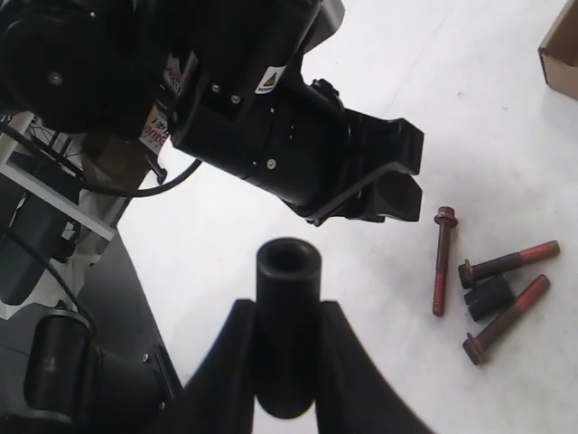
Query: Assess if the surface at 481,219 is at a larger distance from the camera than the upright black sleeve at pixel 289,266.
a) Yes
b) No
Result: a
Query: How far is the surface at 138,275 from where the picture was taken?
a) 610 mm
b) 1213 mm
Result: a
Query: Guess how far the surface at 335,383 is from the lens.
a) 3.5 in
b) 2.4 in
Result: a
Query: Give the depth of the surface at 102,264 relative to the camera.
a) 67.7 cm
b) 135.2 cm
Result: a
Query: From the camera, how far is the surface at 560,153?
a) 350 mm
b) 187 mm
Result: a
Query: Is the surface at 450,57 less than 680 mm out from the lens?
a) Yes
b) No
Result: a
